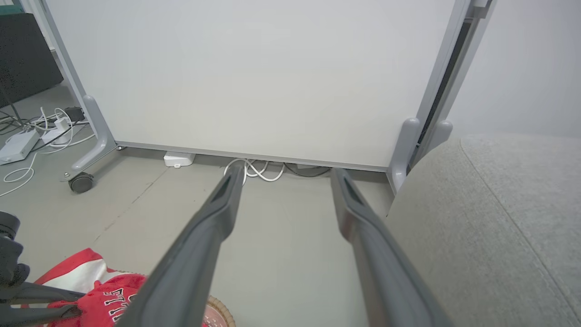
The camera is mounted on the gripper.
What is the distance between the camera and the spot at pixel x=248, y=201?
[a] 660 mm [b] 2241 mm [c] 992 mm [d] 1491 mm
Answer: [a] 660 mm
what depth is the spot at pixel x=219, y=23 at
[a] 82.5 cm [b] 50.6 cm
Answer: [b] 50.6 cm
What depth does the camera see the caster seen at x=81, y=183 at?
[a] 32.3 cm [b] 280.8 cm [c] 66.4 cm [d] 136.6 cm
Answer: [c] 66.4 cm
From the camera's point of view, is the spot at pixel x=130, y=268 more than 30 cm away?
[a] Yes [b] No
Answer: [a] Yes
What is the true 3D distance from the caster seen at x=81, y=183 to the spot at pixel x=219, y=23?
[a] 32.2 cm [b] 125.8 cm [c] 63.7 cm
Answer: [c] 63.7 cm
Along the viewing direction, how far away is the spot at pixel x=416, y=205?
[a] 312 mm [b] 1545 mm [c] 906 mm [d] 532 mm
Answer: [a] 312 mm
